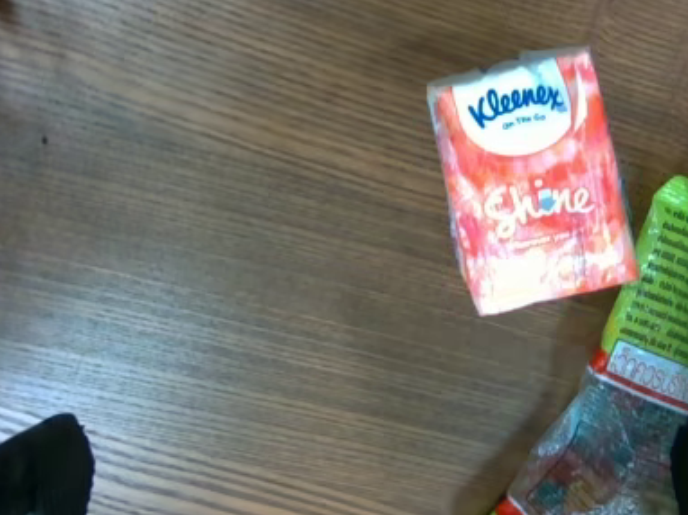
Query: Q: lateral offset of the small red packet seen at (x=541, y=234) from the end effector's fingertips. (Unit: millimetres) Reply in plain English.
Result: 48 mm right, more or less.
Query: Which way and how far, on each of its three axes, should the hand travel to reach the green snack bag seen at (x=582, y=510) in millimetres? Reply in plain English.
Result: Move the gripper 74 mm right, 113 mm down and 79 mm forward.
Query: Work out how far the small red packet seen at (x=541, y=234) is from the camera's viewpoint. (Unit: millimetres) Reply in plain English.
Result: The depth is 180 mm.
